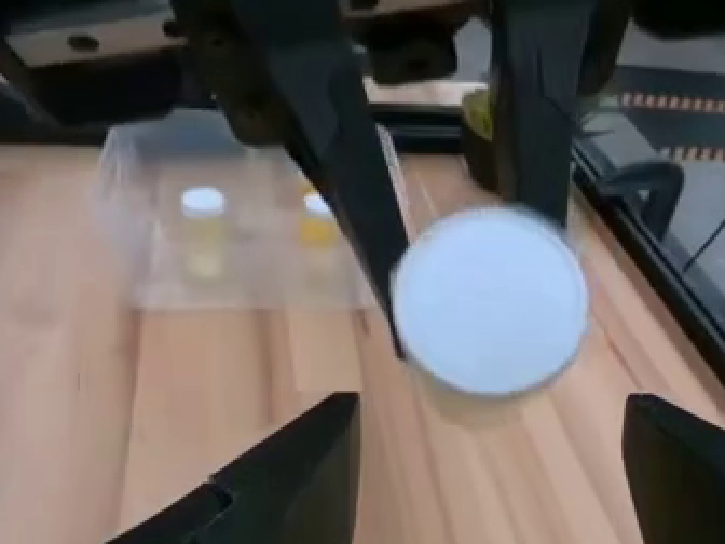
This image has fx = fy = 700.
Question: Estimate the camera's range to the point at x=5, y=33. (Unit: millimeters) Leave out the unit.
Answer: 156

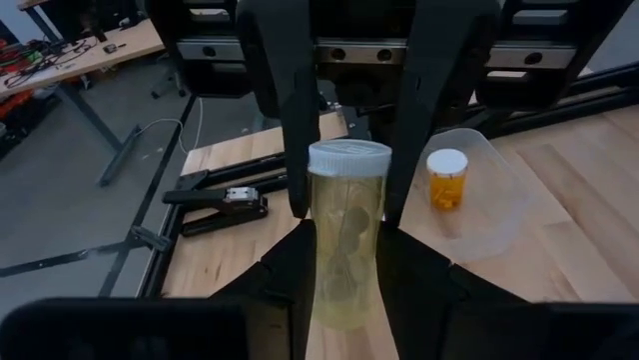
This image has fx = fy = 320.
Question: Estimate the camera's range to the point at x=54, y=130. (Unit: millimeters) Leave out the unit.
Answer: 3250

